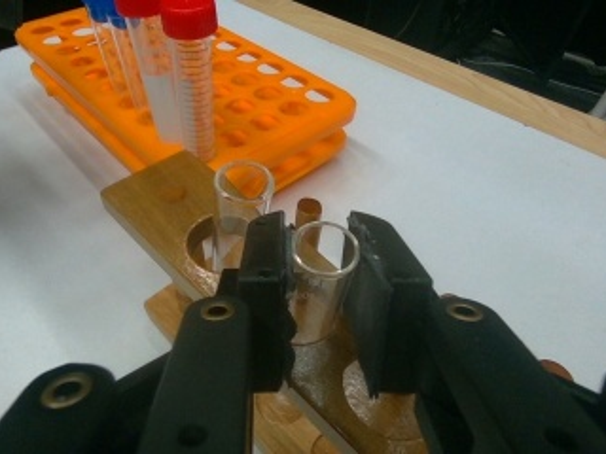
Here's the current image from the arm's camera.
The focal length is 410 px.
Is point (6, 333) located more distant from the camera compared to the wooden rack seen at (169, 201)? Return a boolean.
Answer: True
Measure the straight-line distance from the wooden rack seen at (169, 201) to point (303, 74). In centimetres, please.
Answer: Around 16.9 centimetres
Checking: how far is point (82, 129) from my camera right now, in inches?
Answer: Around 11.5 inches
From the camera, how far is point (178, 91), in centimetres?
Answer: Around 17.2 centimetres
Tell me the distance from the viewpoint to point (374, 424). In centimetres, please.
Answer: Around 7.7 centimetres
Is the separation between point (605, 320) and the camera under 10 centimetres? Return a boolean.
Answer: False
